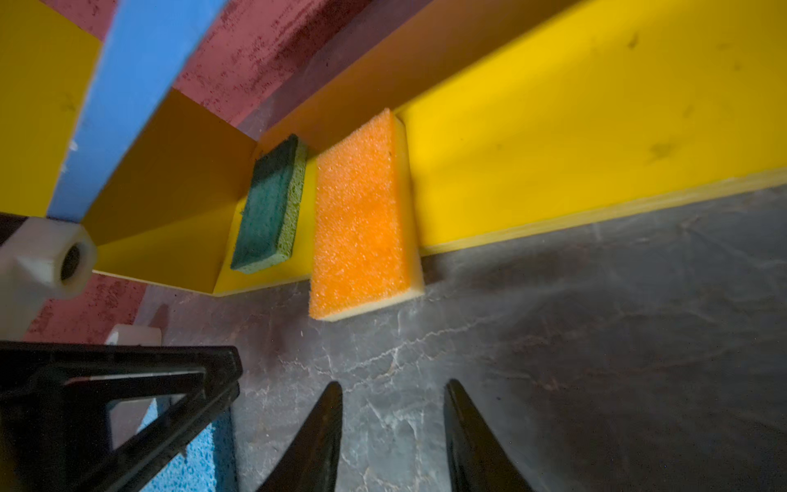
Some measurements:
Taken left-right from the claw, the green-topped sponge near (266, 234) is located 9.8 cm to the left.
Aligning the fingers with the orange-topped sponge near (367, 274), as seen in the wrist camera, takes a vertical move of 0.6 cm up.
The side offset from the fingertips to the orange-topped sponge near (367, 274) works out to 0.9 cm to the left.
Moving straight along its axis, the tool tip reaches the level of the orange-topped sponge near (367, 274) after 6.1 cm.
